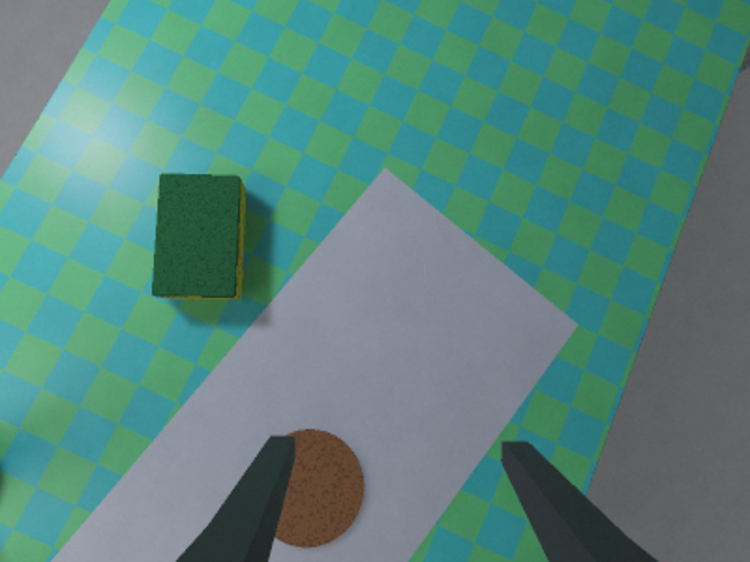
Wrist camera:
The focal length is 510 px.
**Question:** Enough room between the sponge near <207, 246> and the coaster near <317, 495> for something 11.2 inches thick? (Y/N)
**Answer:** N.

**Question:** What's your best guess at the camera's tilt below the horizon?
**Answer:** Approximately 81°.

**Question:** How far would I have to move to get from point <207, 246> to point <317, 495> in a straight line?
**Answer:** Approximately 9.5 inches.

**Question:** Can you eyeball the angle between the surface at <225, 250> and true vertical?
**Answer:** Approximately 89°.

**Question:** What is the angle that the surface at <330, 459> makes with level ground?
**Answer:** Approximately 0°.

